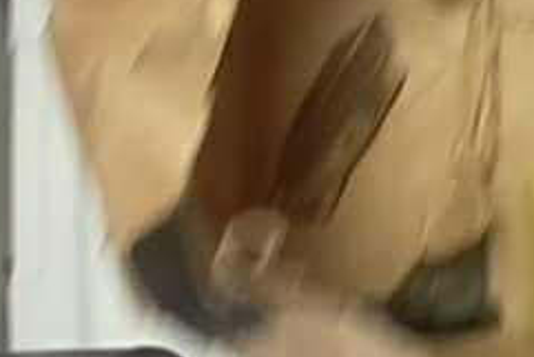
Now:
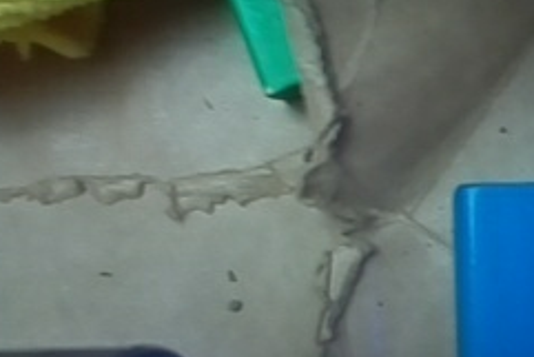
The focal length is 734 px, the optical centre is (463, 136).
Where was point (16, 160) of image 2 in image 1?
out of view
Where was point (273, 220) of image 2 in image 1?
out of view
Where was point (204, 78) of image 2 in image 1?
out of view
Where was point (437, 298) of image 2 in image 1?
out of view
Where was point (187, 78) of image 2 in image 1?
out of view
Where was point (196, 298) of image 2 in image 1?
out of view
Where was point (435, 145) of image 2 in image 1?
out of view
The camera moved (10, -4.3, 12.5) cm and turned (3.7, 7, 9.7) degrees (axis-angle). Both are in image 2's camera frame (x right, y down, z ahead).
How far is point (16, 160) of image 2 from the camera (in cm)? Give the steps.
Match in image 1: out of view, so can't triangulate
Estimated depth ≈ 12.8 cm
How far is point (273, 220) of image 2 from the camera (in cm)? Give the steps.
Match in image 1: out of view, so can't triangulate
Estimated depth ≈ 13.1 cm
